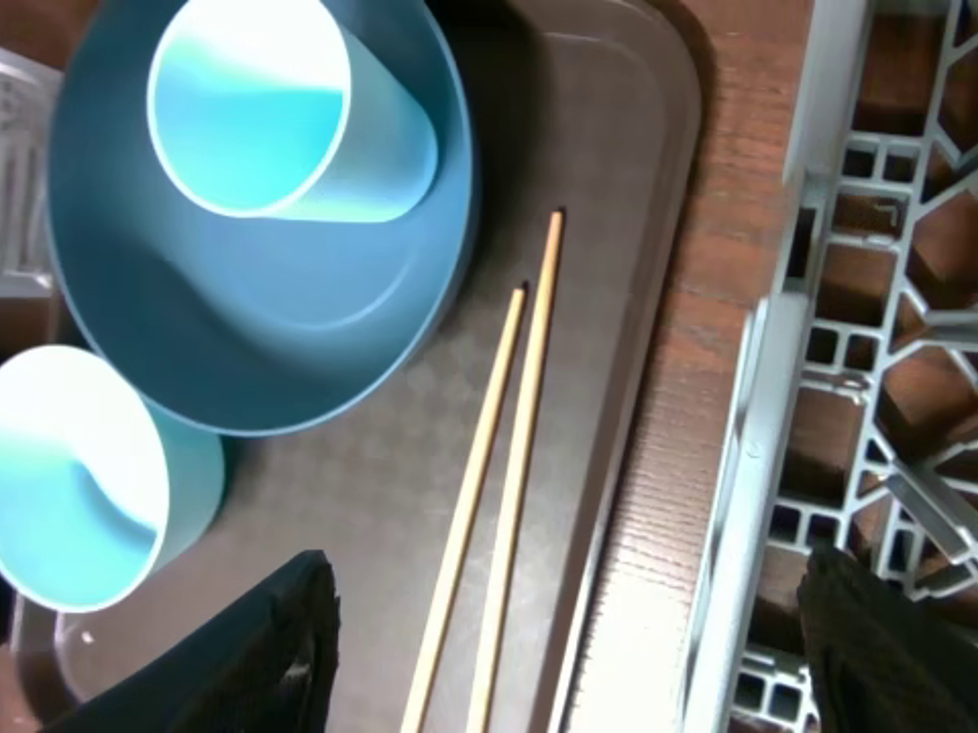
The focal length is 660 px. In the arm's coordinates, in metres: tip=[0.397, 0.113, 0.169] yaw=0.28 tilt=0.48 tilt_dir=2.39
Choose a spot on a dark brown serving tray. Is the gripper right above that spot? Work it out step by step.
Dark brown serving tray: pixel (575, 64)
Spot straight below the gripper: (694, 442)
Offset right in the image ≈ -0.050 m
Offset up in the image ≈ 0.153 m
Image right, in the arm's axes = (cos(yaw), sin(yaw)) = (cos(0.28), sin(0.28)) = (0.961, 0.276)
Image up, in the arm's axes = (-sin(yaw), cos(yaw)) = (-0.276, 0.961)
Move = offset right × image right + offset up × image up = -0.050 × (0.961, 0.276) + 0.153 × (-0.276, 0.961) = (-0.090, 0.133) m
Target = tip + move = (0.397, 0.113) + (-0.090, 0.133) = (0.307, 0.246) m
Distance to move = √((-0.090)² + 0.133²) = 0.161 m
Lined up (within 0.02 m)? 0.161 ≥ 0.02, so no
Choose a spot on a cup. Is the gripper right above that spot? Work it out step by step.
Cup: pixel (294, 139)
Spot straight below the gripper: (694, 442)
Offset right in the image ≈ -0.158 m
Offset up in the image ≈ 0.120 m
Image right, in the arm's axes = (cos(yaw), sin(yaw)) = (cos(0.28), sin(0.28)) = (0.961, 0.276)
Image up, in the arm's axes = (-sin(yaw), cos(yaw)) = (-0.276, 0.961)
Move = offset right × image right + offset up × image up = -0.158 × (0.961, 0.276) + 0.120 × (-0.276, 0.961) = (-0.185, 0.072) m
Target = tip + move = (0.397, 0.113) + (-0.185, 0.072) = (0.212, 0.185) m
Distance to move = √((-0.185)² + 0.072²) = 0.199 m
Lined up (within 0.02 m)? 0.199 ≥ 0.02, so no
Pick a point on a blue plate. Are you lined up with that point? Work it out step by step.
Blue plate: pixel (253, 316)
Spot straight below the gripper: (694, 442)
Offset right in the image ≈ -0.207 m
Offset up in the image ≈ 0.050 m
Image right, in the arm's axes = (cos(yaw), sin(yaw)) = (cos(0.28), sin(0.28)) = (0.961, 0.276)
Image up, in the arm's axes = (-sin(yaw), cos(yaw)) = (-0.276, 0.961)
Move = offset right × image right + offset up × image up = -0.207 × (0.961, 0.276) + 0.050 × (-0.276, 0.961) = (-0.213, -0.009) m
Target = tip + move = (0.397, 0.113) + (-0.213, -0.009) = (0.184, 0.104) m
Distance to move = √((-0.213)² + (-0.009)²) = 0.213 m
Lined up (within 0.02 m)? 0.213 ≥ 0.02, so no
